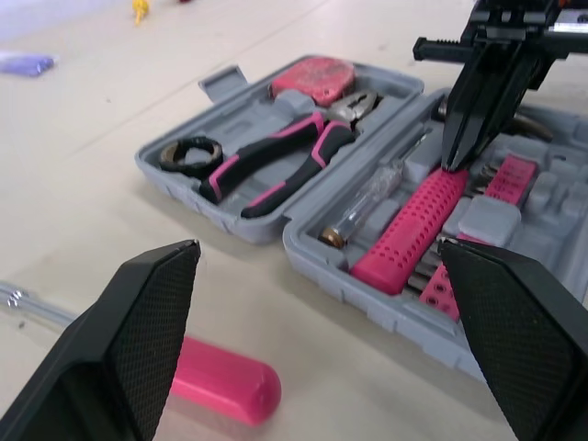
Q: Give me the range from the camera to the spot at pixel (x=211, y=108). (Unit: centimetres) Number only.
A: 27.7
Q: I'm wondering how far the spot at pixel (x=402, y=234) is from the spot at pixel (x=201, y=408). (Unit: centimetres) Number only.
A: 11.4
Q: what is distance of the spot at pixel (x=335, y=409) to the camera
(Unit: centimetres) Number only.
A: 13.8
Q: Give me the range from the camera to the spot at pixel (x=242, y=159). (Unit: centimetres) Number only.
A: 22.3
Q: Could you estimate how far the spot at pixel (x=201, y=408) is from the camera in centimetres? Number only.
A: 13.9
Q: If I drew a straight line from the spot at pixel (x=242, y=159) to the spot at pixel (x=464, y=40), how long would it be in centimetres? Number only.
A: 14.7
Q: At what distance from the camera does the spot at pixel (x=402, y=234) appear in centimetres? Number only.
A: 17.1
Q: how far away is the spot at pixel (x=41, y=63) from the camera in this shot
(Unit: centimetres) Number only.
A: 44.1
